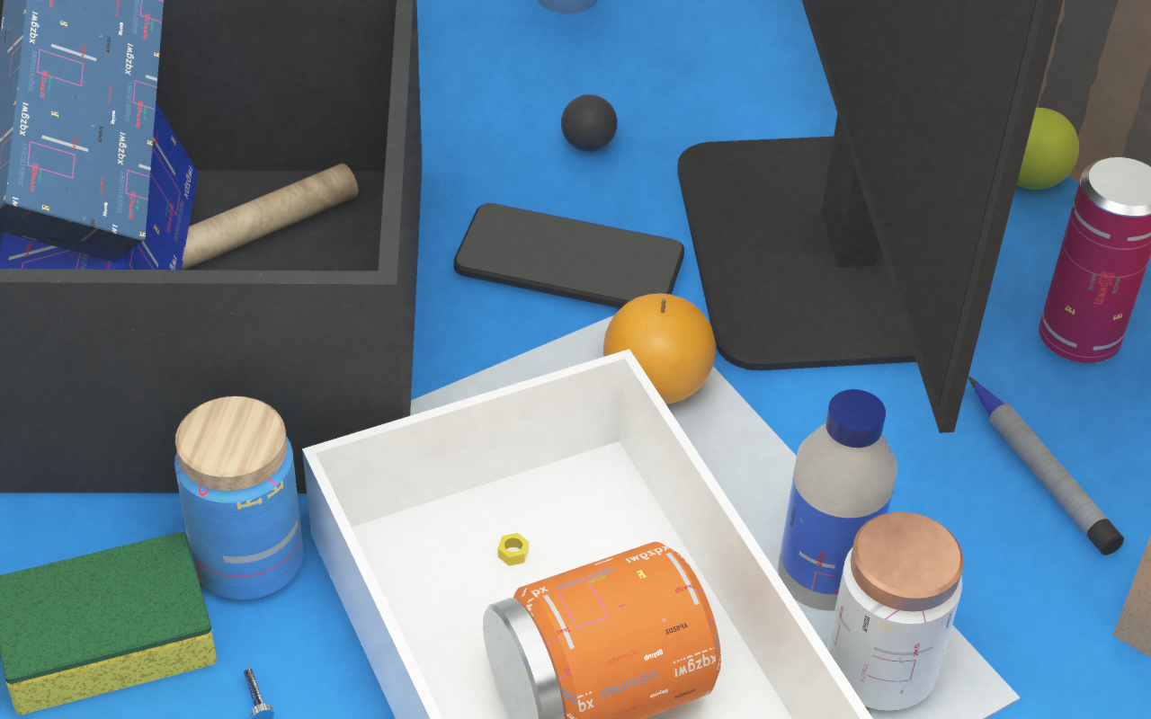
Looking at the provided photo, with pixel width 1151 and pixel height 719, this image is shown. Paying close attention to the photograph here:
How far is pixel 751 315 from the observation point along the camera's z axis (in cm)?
125.6

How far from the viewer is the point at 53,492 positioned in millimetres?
1143

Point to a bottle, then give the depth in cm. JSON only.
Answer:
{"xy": [834, 496], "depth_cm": 103.3}

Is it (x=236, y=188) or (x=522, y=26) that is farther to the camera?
(x=522, y=26)

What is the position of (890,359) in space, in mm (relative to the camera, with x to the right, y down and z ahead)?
(200, 0, 1238)

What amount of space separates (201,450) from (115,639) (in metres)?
0.110

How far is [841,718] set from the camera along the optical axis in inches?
38.73

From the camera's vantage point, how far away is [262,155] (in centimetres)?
133.9

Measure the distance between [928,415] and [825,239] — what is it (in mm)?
159

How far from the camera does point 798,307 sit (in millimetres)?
1262

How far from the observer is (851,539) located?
3.465 feet

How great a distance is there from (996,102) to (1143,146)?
479 mm

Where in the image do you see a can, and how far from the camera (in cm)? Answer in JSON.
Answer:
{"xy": [1100, 262], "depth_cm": 118.3}

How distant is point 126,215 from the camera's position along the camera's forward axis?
1123mm

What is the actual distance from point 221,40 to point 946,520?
1.818 feet

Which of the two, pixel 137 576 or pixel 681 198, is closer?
pixel 137 576

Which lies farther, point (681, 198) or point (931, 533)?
point (681, 198)

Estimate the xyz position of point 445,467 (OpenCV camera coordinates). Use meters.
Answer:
(-0.075, 0.063, 1.129)

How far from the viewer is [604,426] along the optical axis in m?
1.166
